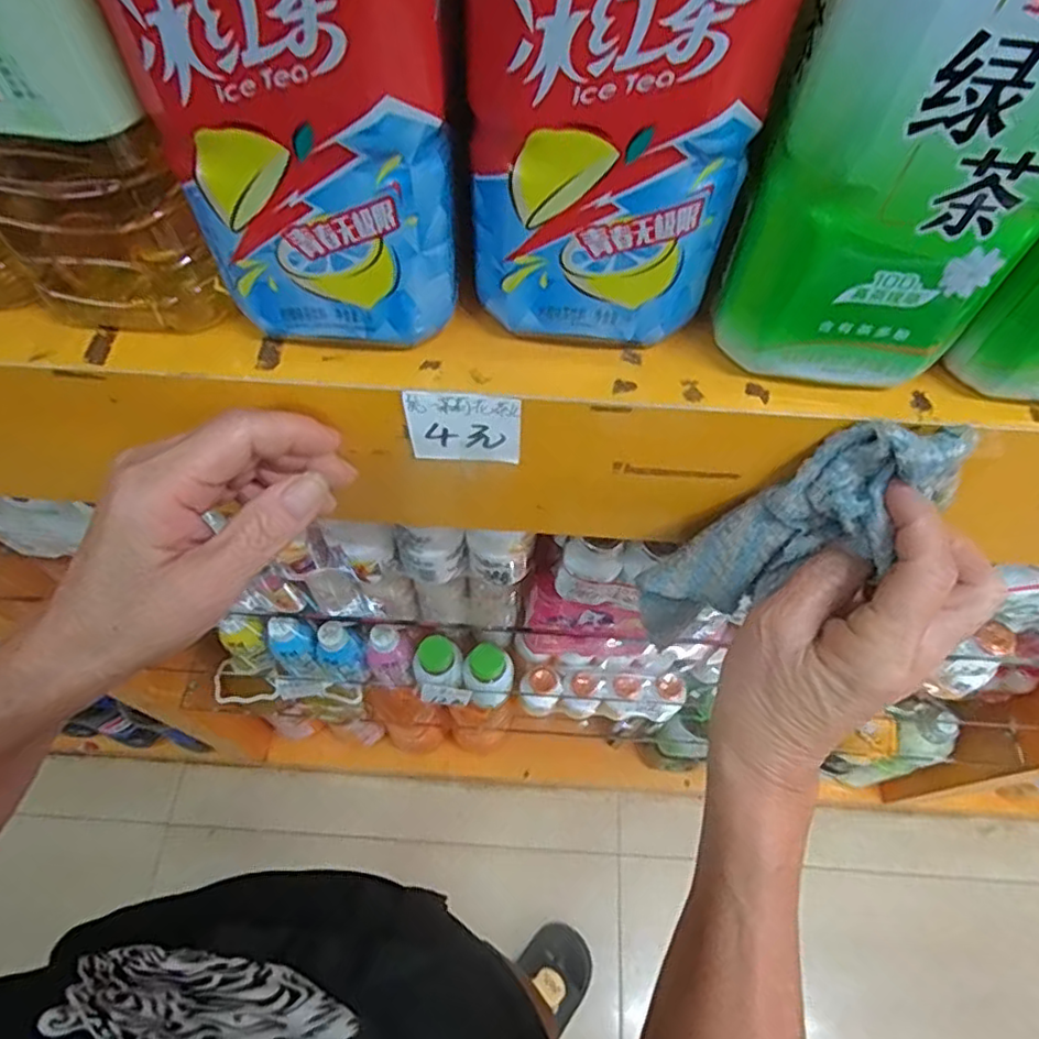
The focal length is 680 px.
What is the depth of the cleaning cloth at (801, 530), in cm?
31.3
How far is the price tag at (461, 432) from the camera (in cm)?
29.2
